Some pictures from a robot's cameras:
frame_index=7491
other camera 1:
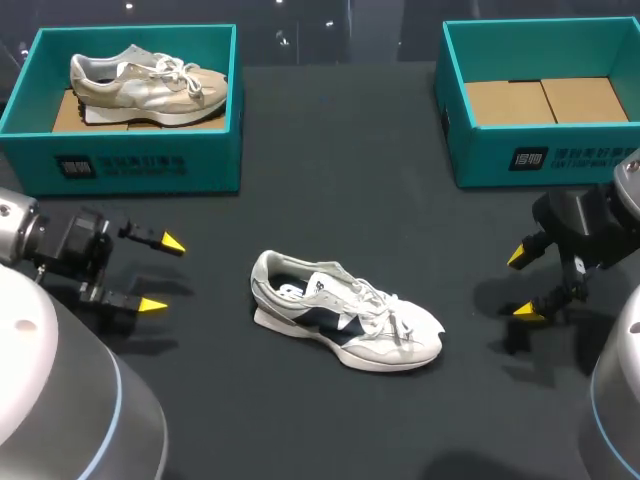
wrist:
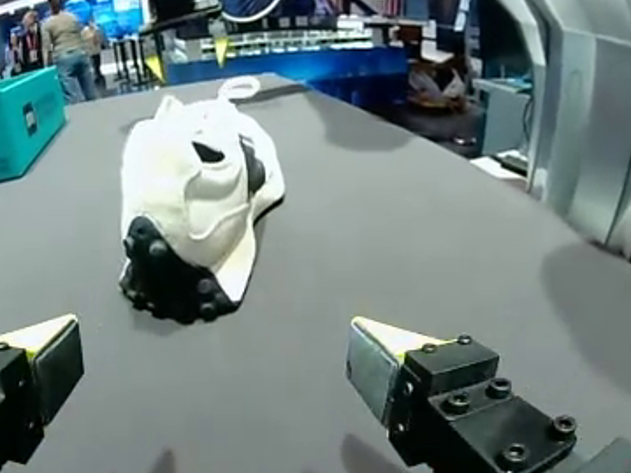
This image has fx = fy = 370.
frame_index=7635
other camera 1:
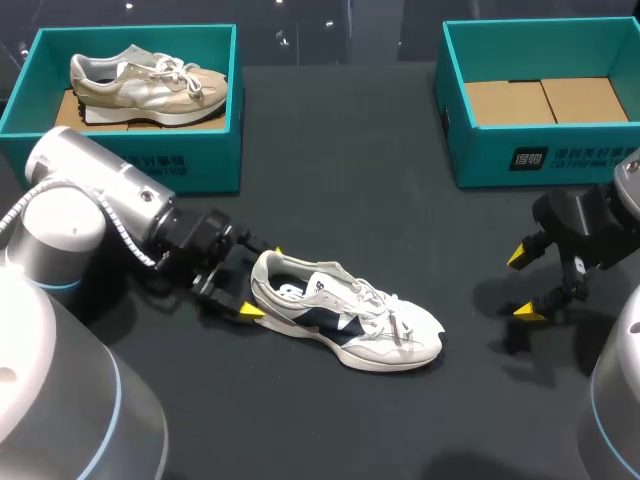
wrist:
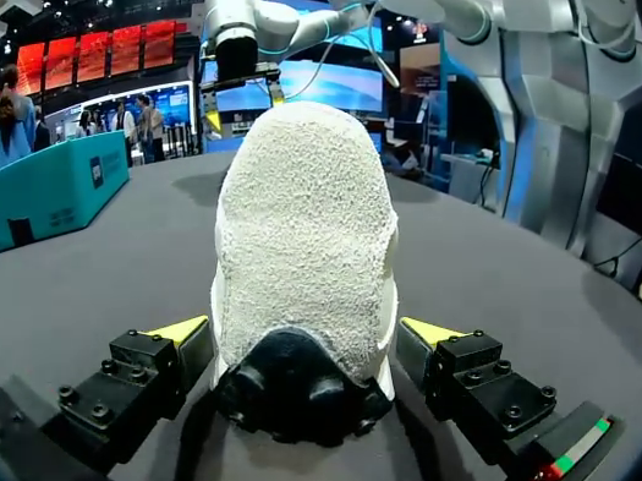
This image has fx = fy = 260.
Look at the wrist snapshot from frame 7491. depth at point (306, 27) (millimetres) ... 2507
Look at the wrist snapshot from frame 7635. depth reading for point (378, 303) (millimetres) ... 64
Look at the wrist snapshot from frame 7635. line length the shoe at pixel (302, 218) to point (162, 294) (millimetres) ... 177
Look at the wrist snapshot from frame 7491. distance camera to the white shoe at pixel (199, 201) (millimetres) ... 207
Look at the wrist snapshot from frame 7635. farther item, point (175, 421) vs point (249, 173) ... point (175, 421)
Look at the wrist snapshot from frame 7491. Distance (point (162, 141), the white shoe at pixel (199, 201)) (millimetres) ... 41
